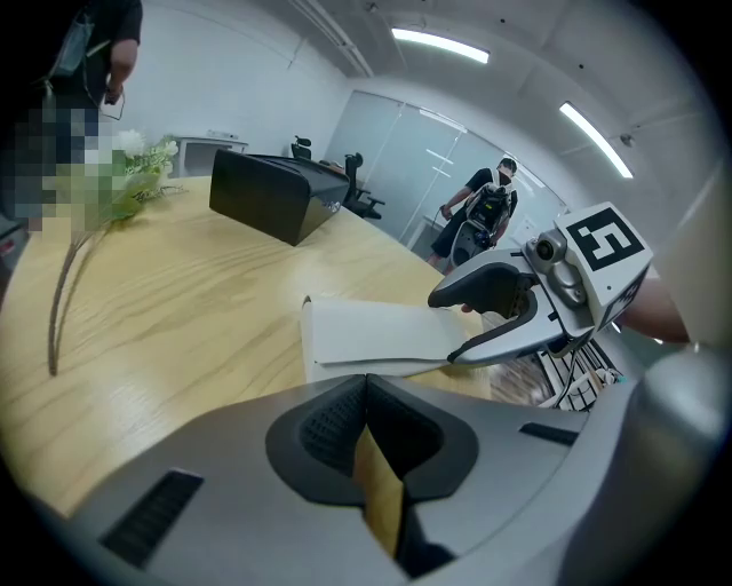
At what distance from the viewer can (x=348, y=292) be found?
187mm

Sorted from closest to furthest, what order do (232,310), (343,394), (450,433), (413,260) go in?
(450,433)
(343,394)
(232,310)
(413,260)

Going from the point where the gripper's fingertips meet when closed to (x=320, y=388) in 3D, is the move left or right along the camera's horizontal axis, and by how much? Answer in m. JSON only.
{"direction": "left", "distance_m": 0.031}

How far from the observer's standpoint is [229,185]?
16.2 cm

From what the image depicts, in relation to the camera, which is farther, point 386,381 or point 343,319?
point 343,319

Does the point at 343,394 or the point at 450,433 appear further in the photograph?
the point at 343,394

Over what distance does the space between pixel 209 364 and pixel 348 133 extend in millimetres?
4105

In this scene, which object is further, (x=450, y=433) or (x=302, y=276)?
(x=302, y=276)

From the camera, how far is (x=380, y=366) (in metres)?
0.11

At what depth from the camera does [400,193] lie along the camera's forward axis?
2890 mm

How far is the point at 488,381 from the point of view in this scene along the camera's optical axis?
16.8 centimetres

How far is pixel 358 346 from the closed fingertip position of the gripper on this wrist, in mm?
20

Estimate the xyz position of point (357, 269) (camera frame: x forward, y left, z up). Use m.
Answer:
(0.229, 0.009, 0.026)

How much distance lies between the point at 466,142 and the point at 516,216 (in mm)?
1536

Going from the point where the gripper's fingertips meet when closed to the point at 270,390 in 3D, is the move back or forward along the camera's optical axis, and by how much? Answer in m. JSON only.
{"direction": "back", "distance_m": 0.023}

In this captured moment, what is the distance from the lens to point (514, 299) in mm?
150

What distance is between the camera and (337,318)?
11.7 centimetres

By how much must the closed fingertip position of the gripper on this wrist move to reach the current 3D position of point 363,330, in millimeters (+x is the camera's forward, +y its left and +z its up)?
(10, 9, 24)

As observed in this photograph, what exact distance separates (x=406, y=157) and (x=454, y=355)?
349.5 cm

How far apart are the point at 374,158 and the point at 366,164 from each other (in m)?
0.19

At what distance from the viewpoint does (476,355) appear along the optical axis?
0.12 m

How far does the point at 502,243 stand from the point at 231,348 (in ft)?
11.97

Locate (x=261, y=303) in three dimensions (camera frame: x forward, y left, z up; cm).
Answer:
(12.7, 8.3, -1.2)

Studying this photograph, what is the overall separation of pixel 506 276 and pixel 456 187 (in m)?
3.27

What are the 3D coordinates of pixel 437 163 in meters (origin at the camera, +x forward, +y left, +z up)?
(2.454, -1.257, 2.166)

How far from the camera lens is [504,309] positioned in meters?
0.17

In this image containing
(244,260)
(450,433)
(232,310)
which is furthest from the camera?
(244,260)
